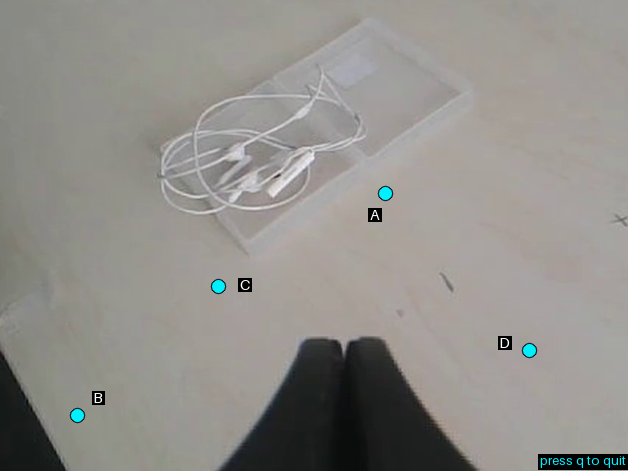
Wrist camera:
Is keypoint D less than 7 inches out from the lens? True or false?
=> False
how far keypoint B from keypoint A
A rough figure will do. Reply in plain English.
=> Roughly 9 inches in a straight line.
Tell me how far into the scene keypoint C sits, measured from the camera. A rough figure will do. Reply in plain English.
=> I'd estimate 17 inches.
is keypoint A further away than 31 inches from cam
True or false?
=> False
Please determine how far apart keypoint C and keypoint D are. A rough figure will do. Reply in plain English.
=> My estimate is 7 inches.
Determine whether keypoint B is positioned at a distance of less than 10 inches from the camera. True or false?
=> False
